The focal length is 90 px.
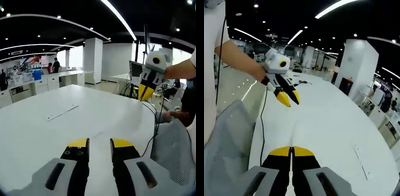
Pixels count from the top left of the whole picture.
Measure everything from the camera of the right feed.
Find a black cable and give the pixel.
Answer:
(263,132)

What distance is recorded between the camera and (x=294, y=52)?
5.876 meters

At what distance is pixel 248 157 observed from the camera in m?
0.242

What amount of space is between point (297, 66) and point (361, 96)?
4.468 meters

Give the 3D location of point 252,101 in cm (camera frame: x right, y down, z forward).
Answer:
(-136.3, 6.6, 210.2)

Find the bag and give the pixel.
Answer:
(362, 161)

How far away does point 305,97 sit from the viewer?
32.21 inches

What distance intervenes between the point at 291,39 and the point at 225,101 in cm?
546.8

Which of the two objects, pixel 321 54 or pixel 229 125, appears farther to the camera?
pixel 321 54

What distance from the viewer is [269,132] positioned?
1.249 ft

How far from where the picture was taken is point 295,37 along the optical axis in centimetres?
450.2

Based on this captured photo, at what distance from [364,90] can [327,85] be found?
1.815m

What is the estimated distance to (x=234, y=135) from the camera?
0.772 ft

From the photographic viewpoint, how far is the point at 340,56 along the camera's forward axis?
3111mm

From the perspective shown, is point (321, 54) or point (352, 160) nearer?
point (352, 160)

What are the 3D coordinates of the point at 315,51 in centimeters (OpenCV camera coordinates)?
(108.3, -340.9, 558.9)

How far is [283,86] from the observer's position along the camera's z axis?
0.930ft

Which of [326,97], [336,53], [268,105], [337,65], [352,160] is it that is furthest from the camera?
[336,53]

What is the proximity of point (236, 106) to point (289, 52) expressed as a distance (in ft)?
21.524
